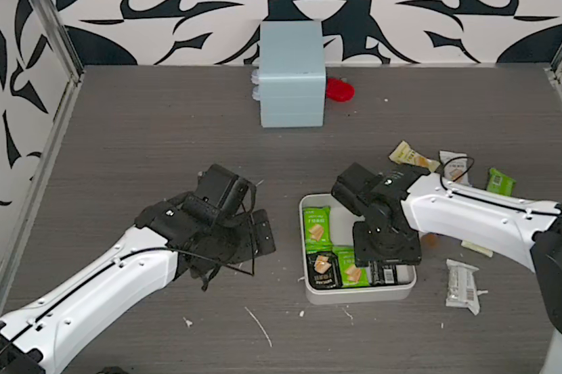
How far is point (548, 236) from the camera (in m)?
0.495
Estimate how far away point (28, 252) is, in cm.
94.5
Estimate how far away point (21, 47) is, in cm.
104.9
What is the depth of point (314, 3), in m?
1.135
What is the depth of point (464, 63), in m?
1.252
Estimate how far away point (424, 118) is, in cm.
115.6
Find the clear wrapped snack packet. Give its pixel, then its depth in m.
(463, 293), 0.871 m
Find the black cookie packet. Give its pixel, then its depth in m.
(323, 274), 0.873 m
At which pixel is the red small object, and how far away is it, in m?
(338, 90), 1.175 m
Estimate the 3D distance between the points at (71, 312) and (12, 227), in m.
0.656
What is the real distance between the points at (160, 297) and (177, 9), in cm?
73.8
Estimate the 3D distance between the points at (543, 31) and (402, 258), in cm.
70.6
